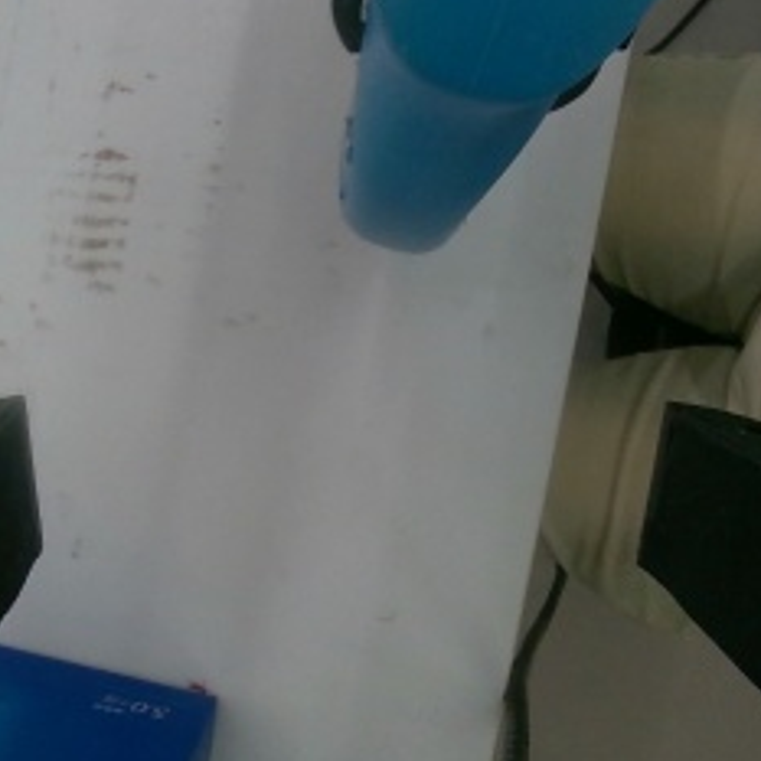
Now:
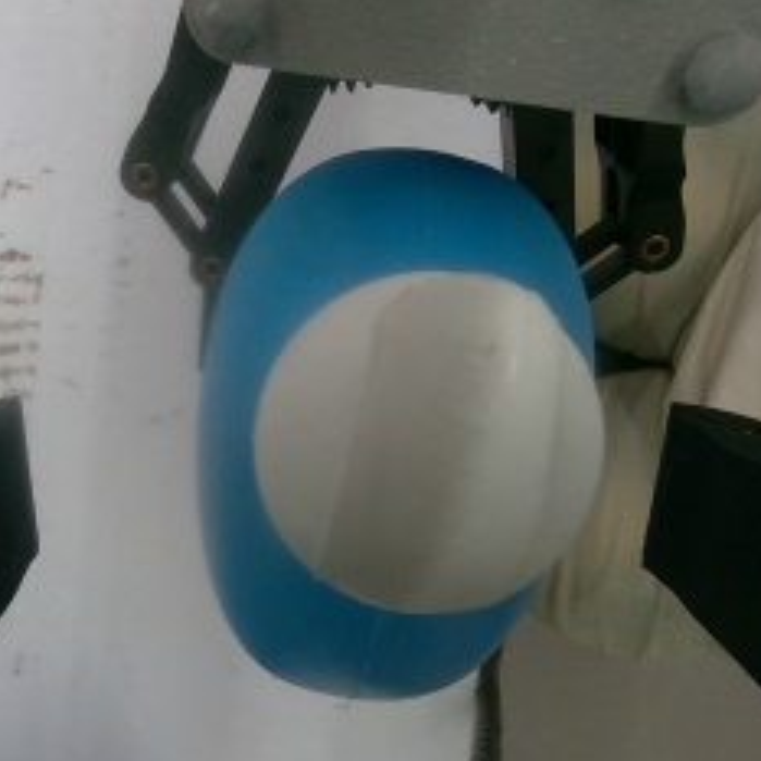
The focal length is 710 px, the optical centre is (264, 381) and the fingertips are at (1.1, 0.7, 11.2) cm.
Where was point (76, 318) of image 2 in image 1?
[165, 218]
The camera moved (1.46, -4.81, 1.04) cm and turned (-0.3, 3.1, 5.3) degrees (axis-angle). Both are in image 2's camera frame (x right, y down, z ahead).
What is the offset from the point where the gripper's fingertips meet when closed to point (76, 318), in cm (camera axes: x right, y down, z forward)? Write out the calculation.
Same point in image 1: (165, 218)
Lens distortion: small
Without the rotation = (165, 218) rotated by (0.3, -3.1, -5.3) degrees = (110, 224)
Disparity in y = 224 − 318 = -94 px
Pixels from centre = 224 − 381 = -157 px
Depth = (focal length × move down − pixels from centre × move ahead) ÷ disparity = (710 × (-4.81) − (-157) × 1.04) ÷ (-94) = (-3415.1 − (-163.28)) ÷ (-94) = -3251.82 ÷ (-94) = 34.6 cm
Right of the camera = (x − centre x) × depth ÷ focal length = (76 − 264) × 34.6 ÷ 710 = -9.2 cm
Down from the camera = (y − centre y) × depth ÷ focal length = (318 − 381) × 34.6 ÷ 710 = -3.1 cm
Offset = (right, down, depth) − fingertips = (-9.2, -3.1, 34.6) − (1.1, 0.7, 11.2) = (-10.3, -3.8, 23.4) cm
Between the fingers? no
